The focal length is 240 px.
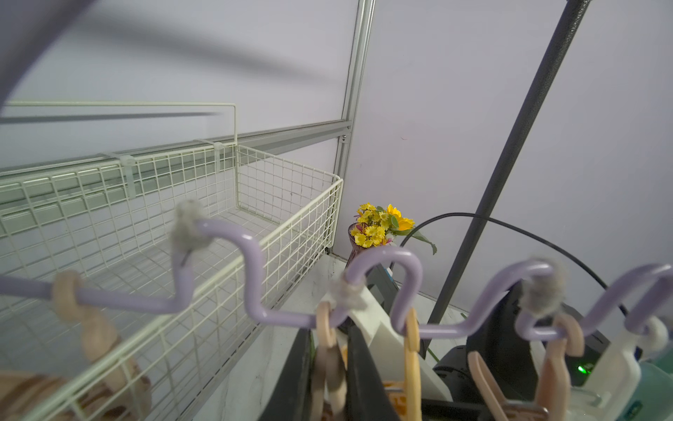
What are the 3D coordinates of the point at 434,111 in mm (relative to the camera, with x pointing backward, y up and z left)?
(-584, 222, -257)

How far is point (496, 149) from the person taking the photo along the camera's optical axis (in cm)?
55.7

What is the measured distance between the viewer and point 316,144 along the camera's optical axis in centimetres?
57.0

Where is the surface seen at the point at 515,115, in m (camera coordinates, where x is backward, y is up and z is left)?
(-0.523, 0.190, -0.409)

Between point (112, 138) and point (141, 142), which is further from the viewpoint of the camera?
point (141, 142)

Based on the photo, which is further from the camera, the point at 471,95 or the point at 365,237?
the point at 471,95

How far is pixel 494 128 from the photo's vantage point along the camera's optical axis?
1.791ft

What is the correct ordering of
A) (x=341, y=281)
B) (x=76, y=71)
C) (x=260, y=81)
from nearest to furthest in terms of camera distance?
(x=341, y=281), (x=76, y=71), (x=260, y=81)

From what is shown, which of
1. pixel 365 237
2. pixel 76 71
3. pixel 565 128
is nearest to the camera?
pixel 76 71

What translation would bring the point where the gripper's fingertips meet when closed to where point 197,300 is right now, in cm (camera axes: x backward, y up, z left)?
(-0.8, 1.2, 5.8)

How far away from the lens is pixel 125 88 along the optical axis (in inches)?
7.87

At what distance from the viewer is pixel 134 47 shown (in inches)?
7.76

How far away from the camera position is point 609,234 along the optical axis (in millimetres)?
520

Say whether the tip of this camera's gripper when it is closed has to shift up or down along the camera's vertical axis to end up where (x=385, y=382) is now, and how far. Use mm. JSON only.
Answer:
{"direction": "down", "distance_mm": 52}

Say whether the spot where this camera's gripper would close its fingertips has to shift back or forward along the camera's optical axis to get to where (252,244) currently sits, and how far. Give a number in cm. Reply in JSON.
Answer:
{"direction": "back", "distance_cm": 2.8}

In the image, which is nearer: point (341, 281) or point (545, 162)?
point (341, 281)

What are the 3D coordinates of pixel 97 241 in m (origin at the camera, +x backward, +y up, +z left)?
(-0.211, -0.029, 0.209)

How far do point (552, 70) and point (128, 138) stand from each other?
402mm

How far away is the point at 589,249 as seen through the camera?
21.40 inches

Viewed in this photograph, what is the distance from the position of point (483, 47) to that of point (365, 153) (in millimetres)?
341

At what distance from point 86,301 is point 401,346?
0.462ft

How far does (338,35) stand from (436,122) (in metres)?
0.301

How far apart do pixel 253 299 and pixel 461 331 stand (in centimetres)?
10.5

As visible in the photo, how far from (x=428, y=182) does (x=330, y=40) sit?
0.402m

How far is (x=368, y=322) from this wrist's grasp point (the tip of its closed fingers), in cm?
4.2

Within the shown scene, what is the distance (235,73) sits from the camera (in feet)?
0.977

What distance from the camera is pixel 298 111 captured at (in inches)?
17.79
